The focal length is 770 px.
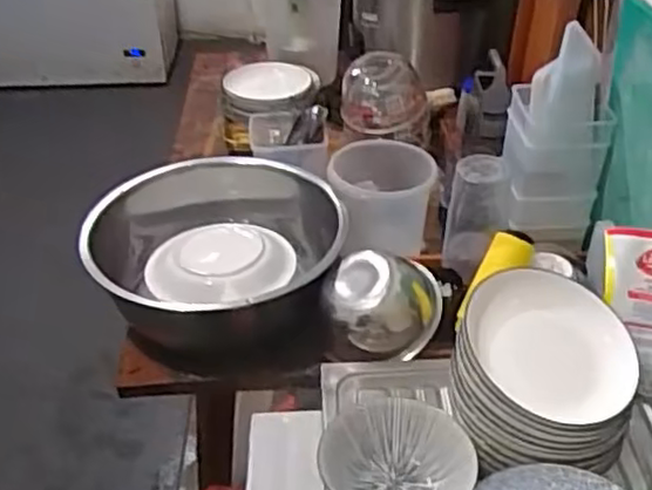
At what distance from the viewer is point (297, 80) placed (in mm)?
1663

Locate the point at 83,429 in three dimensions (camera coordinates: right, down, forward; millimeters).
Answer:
(-586, 447, 1891)

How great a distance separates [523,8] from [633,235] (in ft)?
2.002

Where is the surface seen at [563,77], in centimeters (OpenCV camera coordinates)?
(34.1, -24.0, 109.6)

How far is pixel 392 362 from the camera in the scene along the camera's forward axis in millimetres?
1046

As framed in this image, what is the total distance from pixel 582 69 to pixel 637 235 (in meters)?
0.261

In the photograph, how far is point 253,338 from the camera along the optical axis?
1.083 meters

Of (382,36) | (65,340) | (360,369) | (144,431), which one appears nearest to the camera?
(360,369)

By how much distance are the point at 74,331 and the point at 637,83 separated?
2.139 meters

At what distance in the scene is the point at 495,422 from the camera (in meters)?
0.827

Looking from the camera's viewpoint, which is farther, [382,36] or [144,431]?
[144,431]

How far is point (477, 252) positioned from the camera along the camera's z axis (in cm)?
115.2

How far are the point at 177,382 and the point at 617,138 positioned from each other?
733 mm

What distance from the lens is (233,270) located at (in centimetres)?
112.3

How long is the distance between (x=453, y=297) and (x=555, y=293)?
0.695 feet

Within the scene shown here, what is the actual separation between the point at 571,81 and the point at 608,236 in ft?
0.836

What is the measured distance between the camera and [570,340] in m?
0.885

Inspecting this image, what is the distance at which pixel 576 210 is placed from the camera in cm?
119.6

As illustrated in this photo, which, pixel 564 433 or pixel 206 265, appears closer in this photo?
pixel 564 433

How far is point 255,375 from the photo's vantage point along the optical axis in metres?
1.084

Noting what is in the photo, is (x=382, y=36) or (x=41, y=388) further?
(x=41, y=388)

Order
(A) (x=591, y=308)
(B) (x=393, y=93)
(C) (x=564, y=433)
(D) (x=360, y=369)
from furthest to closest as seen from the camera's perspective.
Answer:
(B) (x=393, y=93) > (D) (x=360, y=369) > (A) (x=591, y=308) > (C) (x=564, y=433)

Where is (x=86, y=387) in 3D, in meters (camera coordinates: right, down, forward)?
(-0.610, 0.363, 1.986)
